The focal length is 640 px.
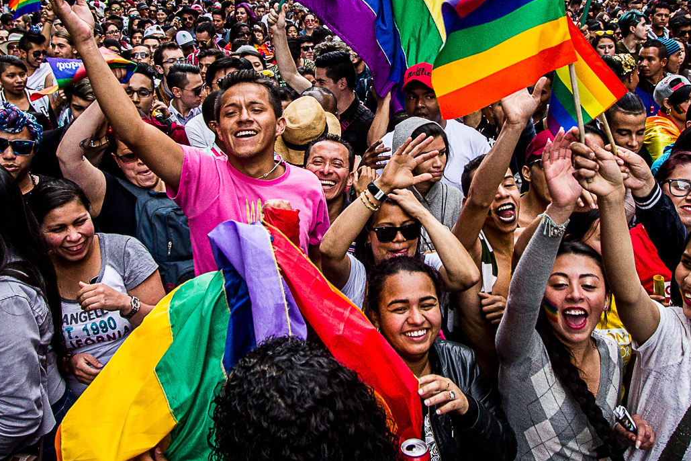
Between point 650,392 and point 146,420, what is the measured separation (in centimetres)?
166

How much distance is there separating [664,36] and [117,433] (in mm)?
11207

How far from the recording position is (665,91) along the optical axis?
6.19 metres

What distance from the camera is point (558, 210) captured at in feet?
6.84

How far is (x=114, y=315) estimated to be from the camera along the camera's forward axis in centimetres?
269

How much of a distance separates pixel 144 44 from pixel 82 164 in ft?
22.6

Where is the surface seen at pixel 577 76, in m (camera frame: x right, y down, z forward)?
(0.96, -0.64, 2.62)

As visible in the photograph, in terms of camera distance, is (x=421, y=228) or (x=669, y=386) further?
(x=421, y=228)

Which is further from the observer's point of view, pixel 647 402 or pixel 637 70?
pixel 637 70

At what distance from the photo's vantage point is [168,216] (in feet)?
11.9

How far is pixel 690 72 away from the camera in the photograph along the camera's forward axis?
24.6 feet

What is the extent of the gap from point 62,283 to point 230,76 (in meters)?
1.19

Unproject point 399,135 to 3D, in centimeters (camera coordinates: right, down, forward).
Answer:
(34, -61, 400)

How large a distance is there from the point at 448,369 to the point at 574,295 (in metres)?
0.51

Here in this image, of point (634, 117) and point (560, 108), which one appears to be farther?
point (634, 117)

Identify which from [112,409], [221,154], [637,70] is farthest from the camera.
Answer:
[637,70]

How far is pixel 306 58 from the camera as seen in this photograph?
10575 millimetres

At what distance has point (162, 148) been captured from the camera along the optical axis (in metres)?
2.64

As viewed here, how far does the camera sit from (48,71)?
235 inches

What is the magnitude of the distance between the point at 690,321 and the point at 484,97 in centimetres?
108

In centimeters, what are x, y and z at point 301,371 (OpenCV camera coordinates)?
(-10, 31, 145)

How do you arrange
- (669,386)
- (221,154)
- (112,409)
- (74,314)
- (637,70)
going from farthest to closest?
1. (637,70)
2. (221,154)
3. (74,314)
4. (669,386)
5. (112,409)

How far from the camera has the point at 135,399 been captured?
165 cm
